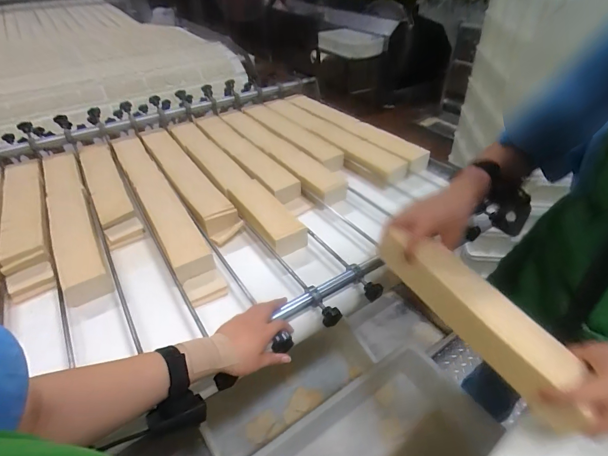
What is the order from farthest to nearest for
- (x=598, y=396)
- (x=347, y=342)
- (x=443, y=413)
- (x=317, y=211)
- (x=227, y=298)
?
(x=347, y=342) → (x=443, y=413) → (x=317, y=211) → (x=227, y=298) → (x=598, y=396)

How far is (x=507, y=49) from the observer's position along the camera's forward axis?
1270mm

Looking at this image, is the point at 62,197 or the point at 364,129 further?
the point at 364,129

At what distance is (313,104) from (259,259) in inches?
28.32

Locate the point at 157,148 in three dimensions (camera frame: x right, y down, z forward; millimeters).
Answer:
(-434, -237, 1067)

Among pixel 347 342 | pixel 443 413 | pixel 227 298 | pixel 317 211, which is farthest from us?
pixel 347 342

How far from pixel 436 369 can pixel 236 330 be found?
0.732 metres

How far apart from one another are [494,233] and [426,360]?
0.674 m

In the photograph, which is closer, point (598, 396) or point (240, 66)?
point (598, 396)

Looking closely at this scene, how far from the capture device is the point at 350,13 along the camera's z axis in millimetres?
2480

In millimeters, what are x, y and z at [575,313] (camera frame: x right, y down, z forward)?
(430, 136, 569)

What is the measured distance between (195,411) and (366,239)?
46.0 cm

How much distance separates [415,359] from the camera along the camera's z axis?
3.435 ft

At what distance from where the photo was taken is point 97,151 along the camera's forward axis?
3.430 ft

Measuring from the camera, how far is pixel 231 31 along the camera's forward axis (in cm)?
227.3

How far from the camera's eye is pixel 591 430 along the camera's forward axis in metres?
0.430

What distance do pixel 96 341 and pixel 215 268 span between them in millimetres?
236

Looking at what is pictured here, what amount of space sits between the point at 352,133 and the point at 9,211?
34.29 inches

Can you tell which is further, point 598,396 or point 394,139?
point 394,139

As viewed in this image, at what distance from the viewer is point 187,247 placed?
2.472 feet

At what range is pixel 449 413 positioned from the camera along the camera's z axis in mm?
977

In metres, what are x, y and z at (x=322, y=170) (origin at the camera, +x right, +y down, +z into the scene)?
(0.051, -0.156, 0.977)

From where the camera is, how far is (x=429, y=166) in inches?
39.61
